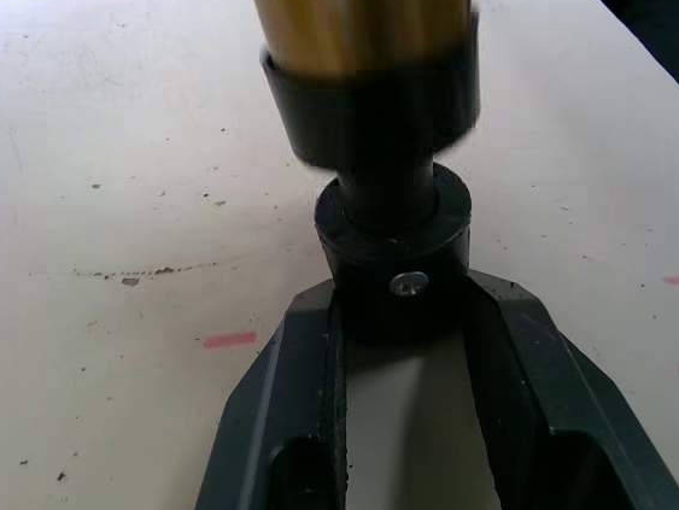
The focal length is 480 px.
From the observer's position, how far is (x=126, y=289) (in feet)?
0.382

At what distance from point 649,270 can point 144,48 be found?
0.608 ft

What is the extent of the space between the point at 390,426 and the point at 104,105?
143 millimetres

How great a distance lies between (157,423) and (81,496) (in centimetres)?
1.7

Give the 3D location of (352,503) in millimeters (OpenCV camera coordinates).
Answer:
(2, 43, 83)

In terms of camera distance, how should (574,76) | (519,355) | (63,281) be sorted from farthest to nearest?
(574,76) > (63,281) > (519,355)

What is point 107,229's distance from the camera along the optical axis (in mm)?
129

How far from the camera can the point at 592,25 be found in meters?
0.164

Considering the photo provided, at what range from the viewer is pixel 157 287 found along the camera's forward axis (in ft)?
0.380

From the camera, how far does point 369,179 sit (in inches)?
2.79

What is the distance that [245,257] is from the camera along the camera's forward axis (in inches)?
4.66

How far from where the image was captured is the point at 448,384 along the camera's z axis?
95mm

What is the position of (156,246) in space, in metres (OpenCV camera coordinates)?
(-0.047, -0.002, 0.123)

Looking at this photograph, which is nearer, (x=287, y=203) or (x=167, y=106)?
(x=287, y=203)

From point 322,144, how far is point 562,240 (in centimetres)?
7.6

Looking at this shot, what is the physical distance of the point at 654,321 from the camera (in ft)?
0.324

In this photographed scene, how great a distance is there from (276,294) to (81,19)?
0.555 feet

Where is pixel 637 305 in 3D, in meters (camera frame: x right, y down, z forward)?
(0.066, 0.011, 0.101)

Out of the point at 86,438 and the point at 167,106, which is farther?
the point at 167,106

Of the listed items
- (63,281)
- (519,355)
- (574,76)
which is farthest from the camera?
(574,76)

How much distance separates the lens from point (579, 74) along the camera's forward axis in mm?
150

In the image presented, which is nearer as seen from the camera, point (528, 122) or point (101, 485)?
point (101, 485)

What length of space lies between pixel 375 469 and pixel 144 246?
0.080 meters
